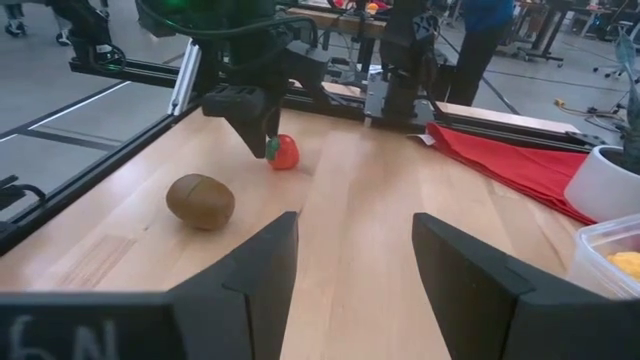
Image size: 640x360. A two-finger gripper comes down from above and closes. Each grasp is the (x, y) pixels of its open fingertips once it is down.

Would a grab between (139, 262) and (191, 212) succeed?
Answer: No

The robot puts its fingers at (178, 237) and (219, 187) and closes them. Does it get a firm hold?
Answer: Yes

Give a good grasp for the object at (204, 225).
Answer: [[163, 204], [235, 223]]

